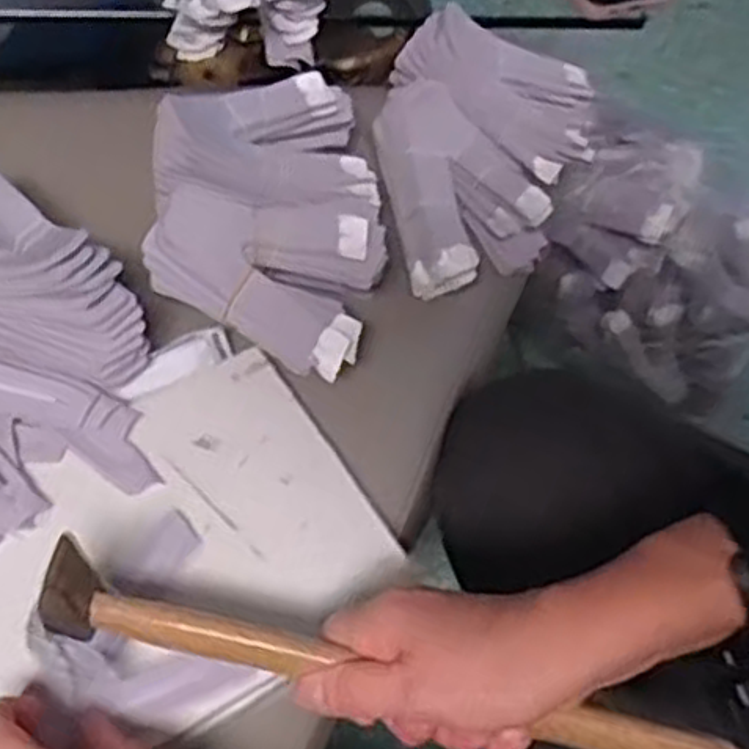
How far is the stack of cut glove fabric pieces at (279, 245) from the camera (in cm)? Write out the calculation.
Edge pixels: (300, 73), (298, 374)
Physical size ≈ 17.4 cm
Size in the image = √((300 − 298)² + (374 − 73)²) = 301 px
Focal length ≈ 1010 px
Distance from the camera = focal length × physical size / size in the image = 1010 × 17.4 / 301 = 58.4 cm
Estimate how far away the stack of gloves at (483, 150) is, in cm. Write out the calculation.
Edge pixels: (453, 3), (453, 292)
Physical size ≈ 18.3 cm
Size in the image = 292 − 3 = 289 px
Distance from the camera = focal length × physical size / size in the image = 1010 × 18.3 / 289 = 64.0 cm
